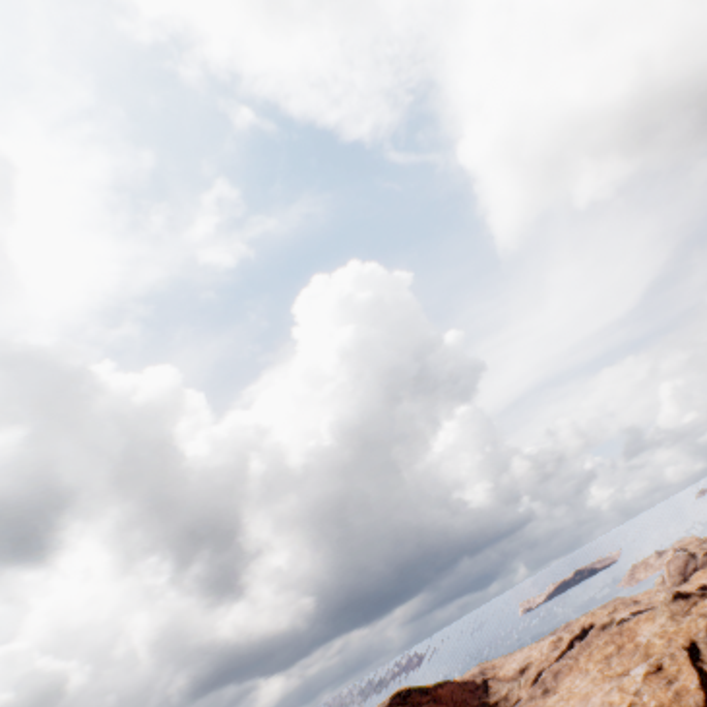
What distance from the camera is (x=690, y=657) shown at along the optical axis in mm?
42776

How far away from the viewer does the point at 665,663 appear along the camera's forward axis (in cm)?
4387

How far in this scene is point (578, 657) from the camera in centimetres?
6383

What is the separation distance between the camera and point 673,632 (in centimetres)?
4810

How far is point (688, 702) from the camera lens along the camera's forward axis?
3719 centimetres

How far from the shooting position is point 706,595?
62577mm

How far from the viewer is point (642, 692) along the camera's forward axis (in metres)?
42.5
